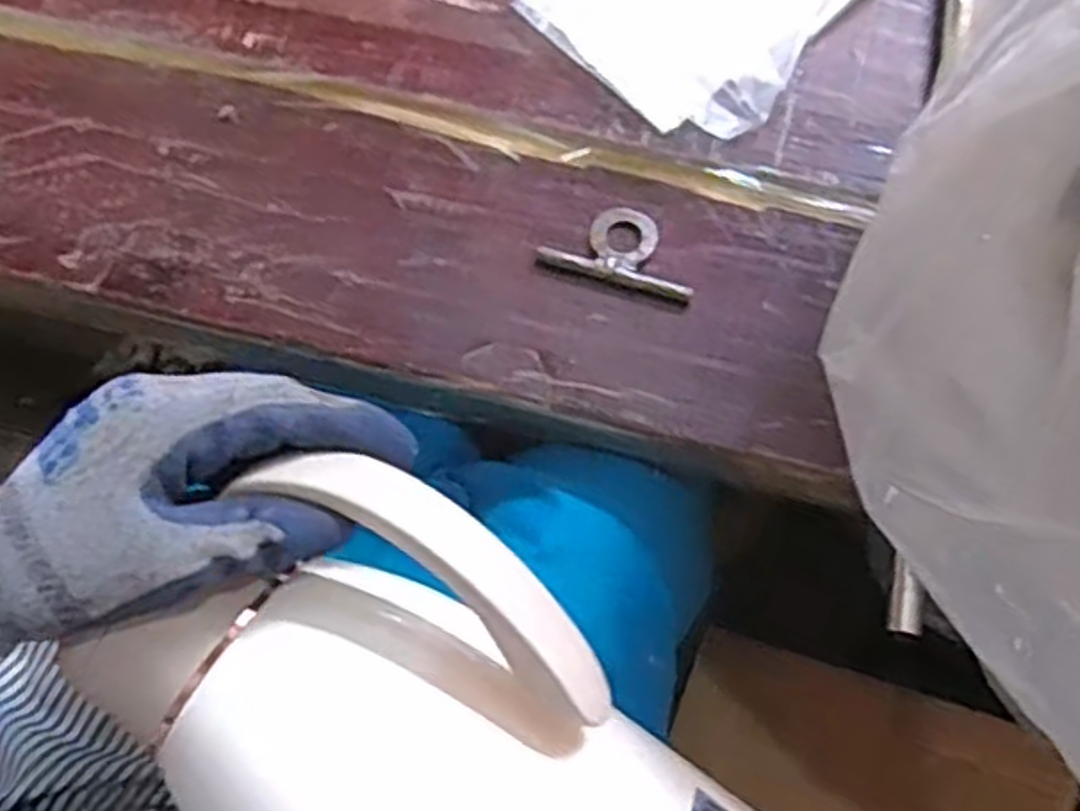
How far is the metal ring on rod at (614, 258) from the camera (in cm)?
48.3
